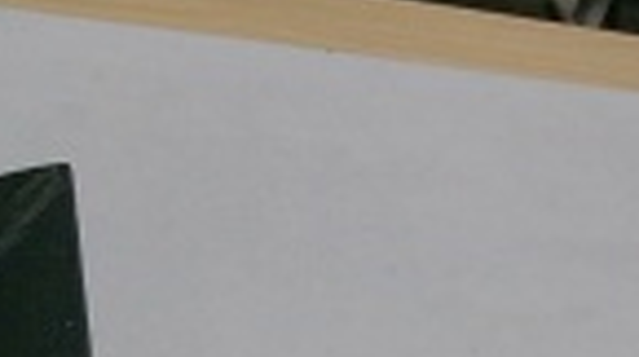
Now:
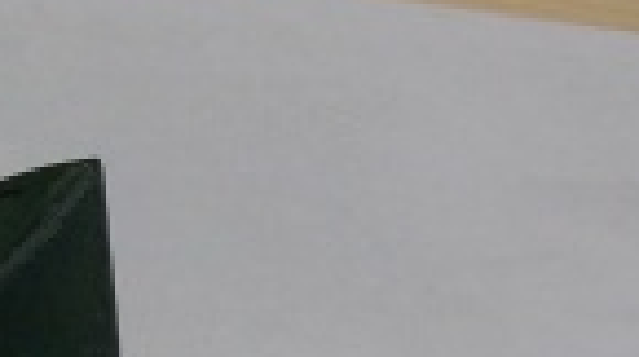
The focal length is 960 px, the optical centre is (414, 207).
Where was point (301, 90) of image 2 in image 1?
[347, 153]
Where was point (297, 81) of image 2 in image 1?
[343, 145]
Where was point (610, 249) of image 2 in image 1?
out of view
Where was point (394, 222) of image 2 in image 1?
[437, 281]
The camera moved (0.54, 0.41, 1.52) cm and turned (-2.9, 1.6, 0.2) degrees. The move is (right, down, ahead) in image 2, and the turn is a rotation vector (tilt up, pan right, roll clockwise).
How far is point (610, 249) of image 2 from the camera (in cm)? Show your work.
In image 1: out of view, so can't triangulate
Estimated depth ≈ 33.7 cm
